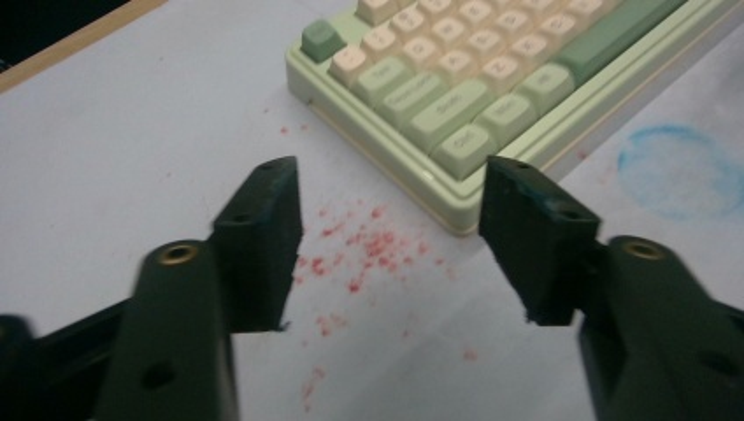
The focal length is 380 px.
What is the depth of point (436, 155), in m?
0.156
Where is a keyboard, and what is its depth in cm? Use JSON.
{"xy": [448, 83], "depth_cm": 17.6}
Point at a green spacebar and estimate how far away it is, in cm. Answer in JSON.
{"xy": [586, 55], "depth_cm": 16.4}
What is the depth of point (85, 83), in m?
0.293
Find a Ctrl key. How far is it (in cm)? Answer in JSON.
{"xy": [323, 42], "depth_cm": 19.4}
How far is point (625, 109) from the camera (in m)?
0.179
